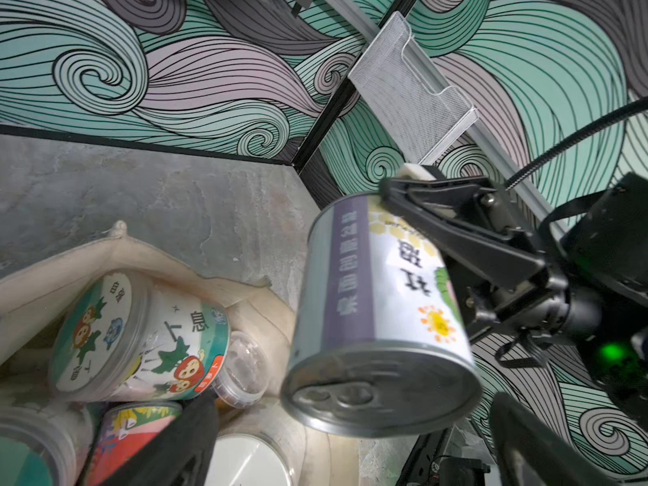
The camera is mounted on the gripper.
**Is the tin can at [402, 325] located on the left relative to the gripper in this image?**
No.

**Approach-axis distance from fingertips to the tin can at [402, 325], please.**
0.3 inches.

